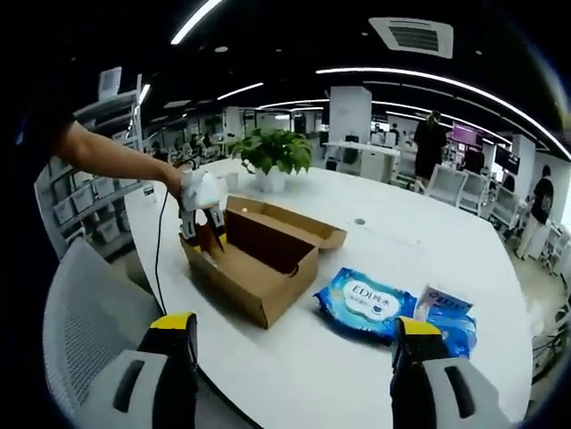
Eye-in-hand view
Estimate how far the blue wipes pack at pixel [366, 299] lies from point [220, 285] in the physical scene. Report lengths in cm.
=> 26.2 cm.
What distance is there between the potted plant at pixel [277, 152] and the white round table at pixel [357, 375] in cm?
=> 77.3 cm.
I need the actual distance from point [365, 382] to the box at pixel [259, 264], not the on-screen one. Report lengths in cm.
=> 33.2 cm.
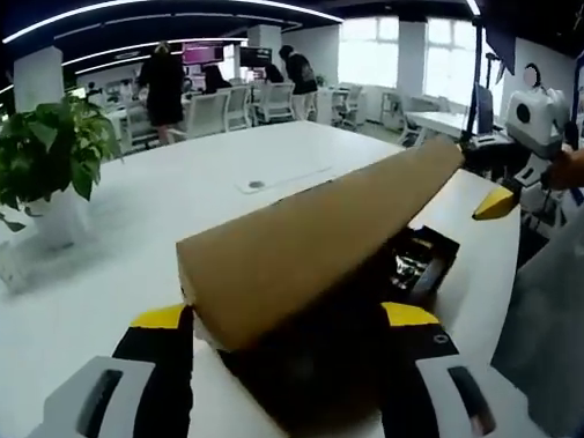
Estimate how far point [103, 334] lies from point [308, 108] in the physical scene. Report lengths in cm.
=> 380.2 cm.
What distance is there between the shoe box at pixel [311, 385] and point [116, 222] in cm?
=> 49.6 cm.
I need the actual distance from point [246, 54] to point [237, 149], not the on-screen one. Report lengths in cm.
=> 337.2 cm.
